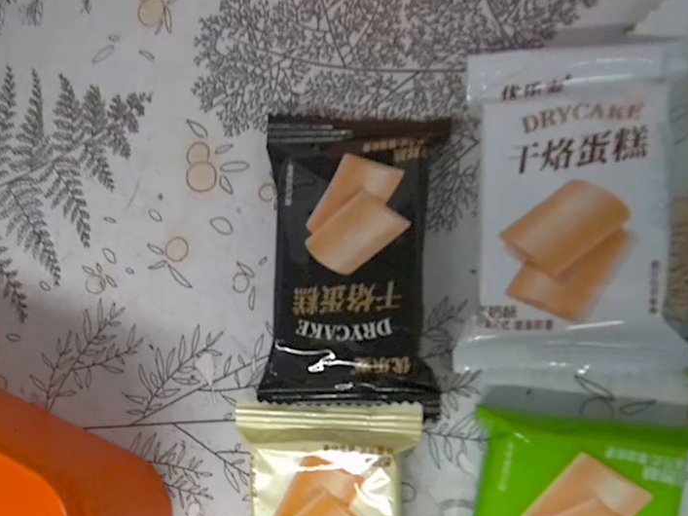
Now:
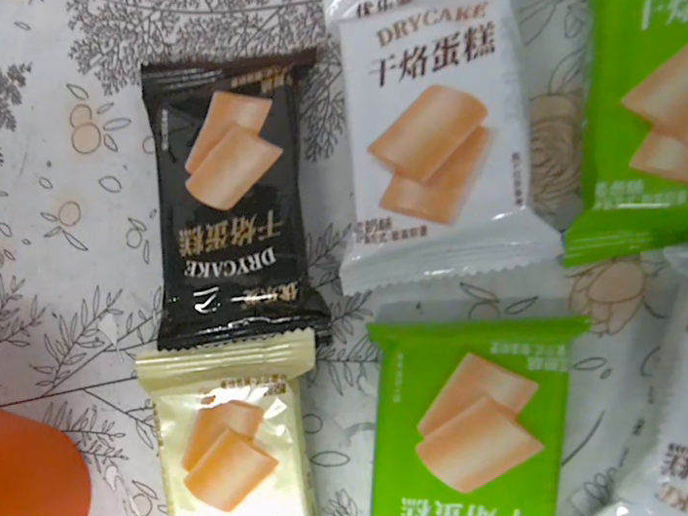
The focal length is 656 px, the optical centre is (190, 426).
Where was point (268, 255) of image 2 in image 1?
[384, 326]
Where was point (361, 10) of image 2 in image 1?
[507, 92]
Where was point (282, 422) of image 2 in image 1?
[383, 494]
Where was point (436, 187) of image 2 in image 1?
[567, 283]
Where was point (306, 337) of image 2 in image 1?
[413, 411]
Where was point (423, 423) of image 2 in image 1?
[527, 514]
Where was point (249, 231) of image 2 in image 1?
[367, 299]
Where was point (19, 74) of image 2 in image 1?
[139, 103]
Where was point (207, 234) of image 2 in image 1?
[323, 296]
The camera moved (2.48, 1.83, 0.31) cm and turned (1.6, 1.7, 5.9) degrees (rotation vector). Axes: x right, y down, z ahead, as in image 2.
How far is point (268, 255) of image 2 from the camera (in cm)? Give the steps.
Same point in image 1: (384, 326)
Lens distortion: small, but non-square pixels can throw off triangulation
Estimated depth ≈ 18.4 cm
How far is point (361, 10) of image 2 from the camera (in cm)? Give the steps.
Same point in image 1: (507, 92)
Lens distortion: small, but non-square pixels can throw off triangulation
Estimated depth ≈ 17.7 cm
